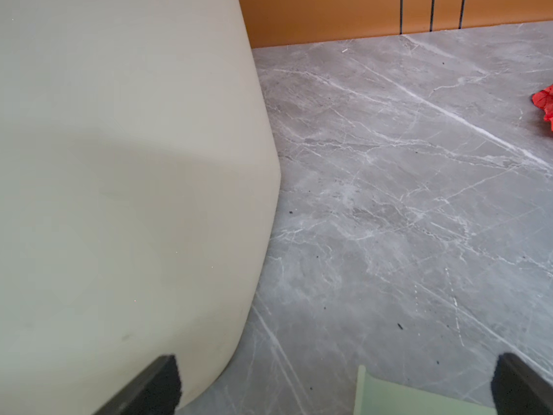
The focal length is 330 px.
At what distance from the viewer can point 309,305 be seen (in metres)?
0.190

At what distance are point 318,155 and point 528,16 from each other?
0.331m

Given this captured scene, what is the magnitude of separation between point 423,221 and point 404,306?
56 mm

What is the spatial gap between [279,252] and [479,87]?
228 millimetres

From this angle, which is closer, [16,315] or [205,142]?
[16,315]

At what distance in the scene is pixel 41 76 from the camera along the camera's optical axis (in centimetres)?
7.5

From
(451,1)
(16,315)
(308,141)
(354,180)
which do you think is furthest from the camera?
(451,1)

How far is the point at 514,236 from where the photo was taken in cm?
17.6

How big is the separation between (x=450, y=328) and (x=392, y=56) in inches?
10.85

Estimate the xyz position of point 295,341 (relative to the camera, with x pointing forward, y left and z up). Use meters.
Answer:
(0.181, -0.012, -0.066)

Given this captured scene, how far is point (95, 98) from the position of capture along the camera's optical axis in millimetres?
86

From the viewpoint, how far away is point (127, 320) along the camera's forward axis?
0.383 feet

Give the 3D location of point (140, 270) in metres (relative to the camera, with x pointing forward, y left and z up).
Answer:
(0.113, 0.040, -0.018)

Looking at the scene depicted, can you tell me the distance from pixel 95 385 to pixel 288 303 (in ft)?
0.316

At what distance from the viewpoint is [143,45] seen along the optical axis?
0.095m

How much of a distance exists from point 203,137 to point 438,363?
14.3 centimetres

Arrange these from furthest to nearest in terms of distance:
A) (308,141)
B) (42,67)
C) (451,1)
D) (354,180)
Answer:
1. (451,1)
2. (308,141)
3. (354,180)
4. (42,67)

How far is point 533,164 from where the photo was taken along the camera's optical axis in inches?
7.92

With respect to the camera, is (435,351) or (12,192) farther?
(435,351)

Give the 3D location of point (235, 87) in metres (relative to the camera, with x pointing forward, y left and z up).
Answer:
(0.148, 0.017, 0.050)

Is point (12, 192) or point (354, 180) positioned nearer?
point (12, 192)

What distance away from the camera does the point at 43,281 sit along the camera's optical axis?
0.094 metres

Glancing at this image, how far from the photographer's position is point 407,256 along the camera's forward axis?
0.623 feet
